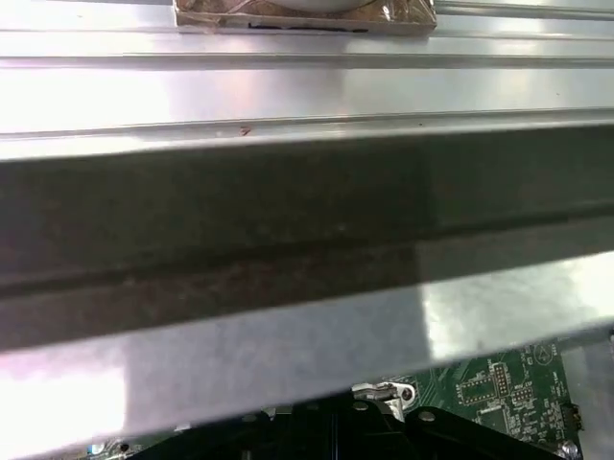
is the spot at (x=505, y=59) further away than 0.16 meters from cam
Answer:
yes
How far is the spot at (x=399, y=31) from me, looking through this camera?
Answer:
0.239 meters
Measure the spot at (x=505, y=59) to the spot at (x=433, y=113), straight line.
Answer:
0.076 meters
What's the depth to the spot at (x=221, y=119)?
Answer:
0.210 meters
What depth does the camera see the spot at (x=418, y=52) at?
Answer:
0.246 meters
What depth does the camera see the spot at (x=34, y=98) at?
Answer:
0.190 meters
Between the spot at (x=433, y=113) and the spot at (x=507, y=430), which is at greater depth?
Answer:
the spot at (x=433, y=113)
